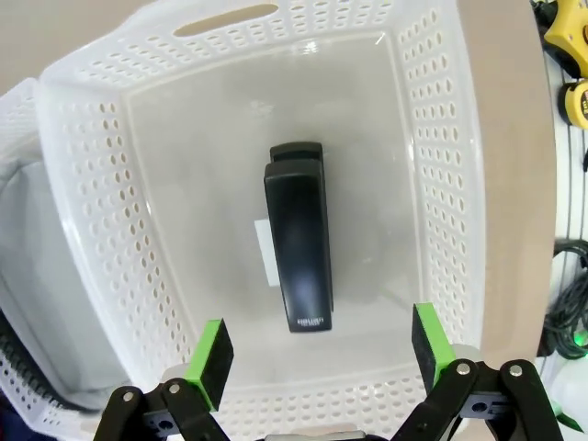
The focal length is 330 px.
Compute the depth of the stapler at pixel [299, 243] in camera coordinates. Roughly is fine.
0.18 m
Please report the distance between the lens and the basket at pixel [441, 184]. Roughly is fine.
0.18 m
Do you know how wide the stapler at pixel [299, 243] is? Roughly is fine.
0.03 m
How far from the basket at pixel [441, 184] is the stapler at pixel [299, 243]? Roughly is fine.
0.09 m
